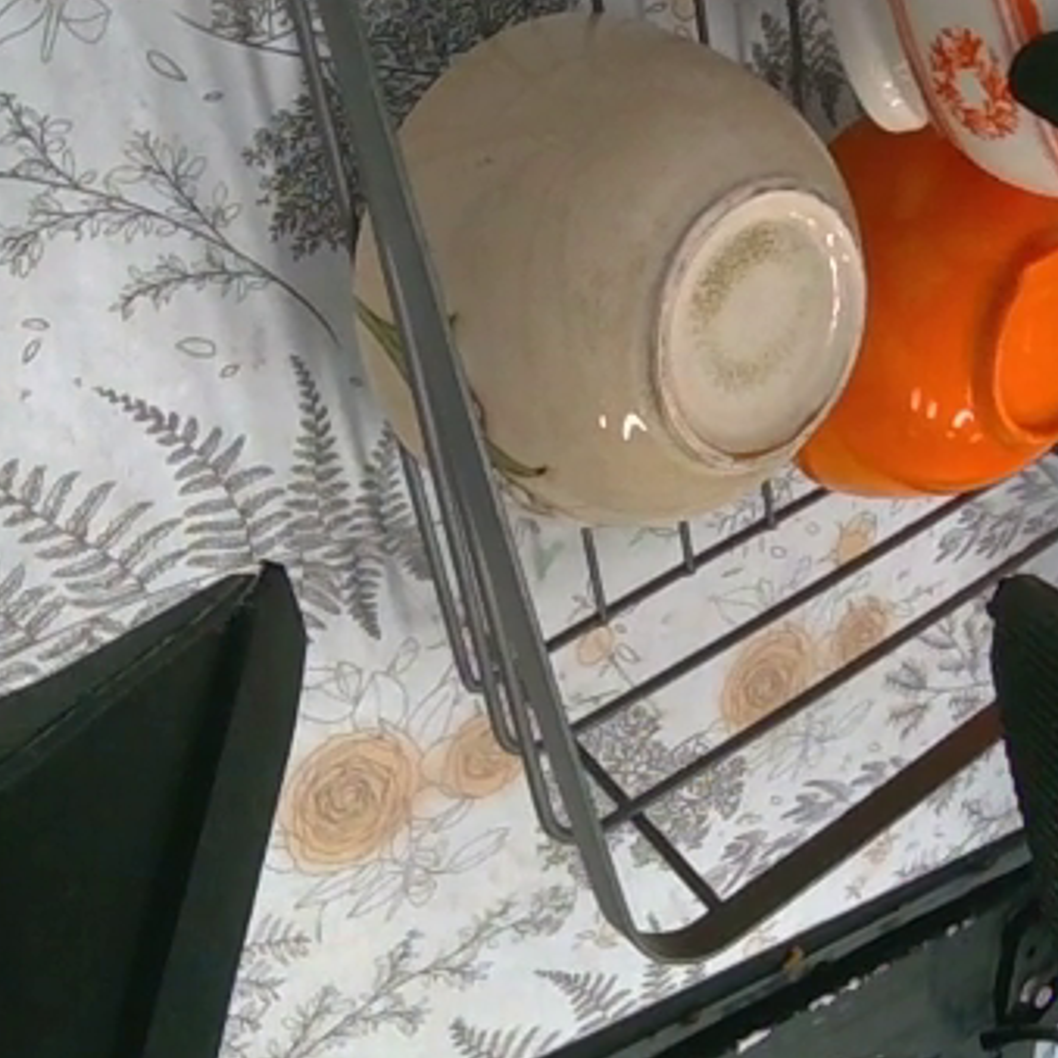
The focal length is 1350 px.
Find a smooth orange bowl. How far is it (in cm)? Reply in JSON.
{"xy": [994, 347], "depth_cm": 33.6}
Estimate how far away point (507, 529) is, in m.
0.216
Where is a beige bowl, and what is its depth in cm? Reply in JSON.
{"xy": [635, 207], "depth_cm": 24.9}
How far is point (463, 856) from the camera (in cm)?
37.7
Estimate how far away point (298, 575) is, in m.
0.322
